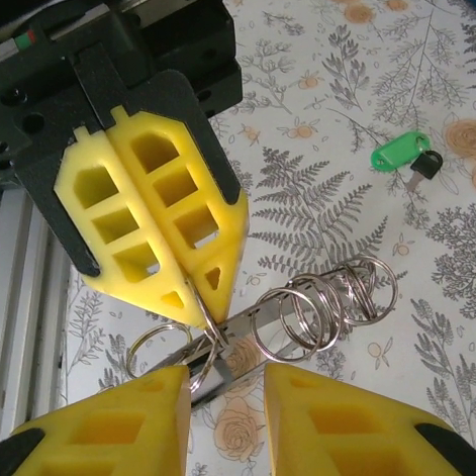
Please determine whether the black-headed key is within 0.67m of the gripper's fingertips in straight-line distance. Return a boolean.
True

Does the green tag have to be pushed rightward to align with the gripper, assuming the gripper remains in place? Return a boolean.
False

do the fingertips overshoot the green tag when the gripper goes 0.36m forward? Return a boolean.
True

